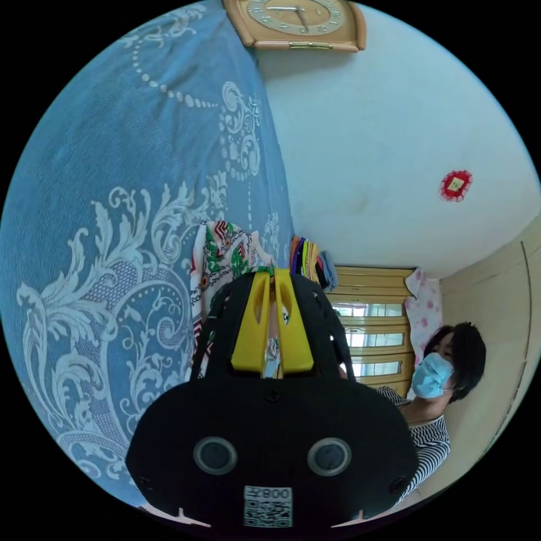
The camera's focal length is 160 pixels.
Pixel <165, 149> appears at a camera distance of 0.14 m.
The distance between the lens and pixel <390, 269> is 2.27 m.
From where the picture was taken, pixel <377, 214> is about 1.19 m away.
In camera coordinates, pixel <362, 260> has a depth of 2.20 m.
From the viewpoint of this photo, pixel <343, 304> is 2.32 m away.
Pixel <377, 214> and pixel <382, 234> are 0.40 m apart.
